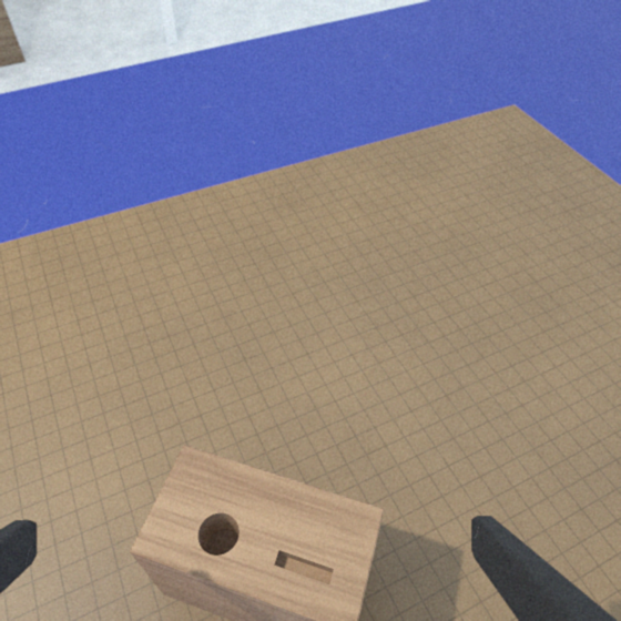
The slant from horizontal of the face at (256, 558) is 0 deg.
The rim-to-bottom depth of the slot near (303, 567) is 0.2 inches.
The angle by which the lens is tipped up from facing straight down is 39 deg.
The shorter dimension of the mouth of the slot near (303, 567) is 0.2 inches.
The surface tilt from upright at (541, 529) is 90 deg.
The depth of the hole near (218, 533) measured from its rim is 0.7 inches.
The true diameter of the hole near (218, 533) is 0.5 inches.
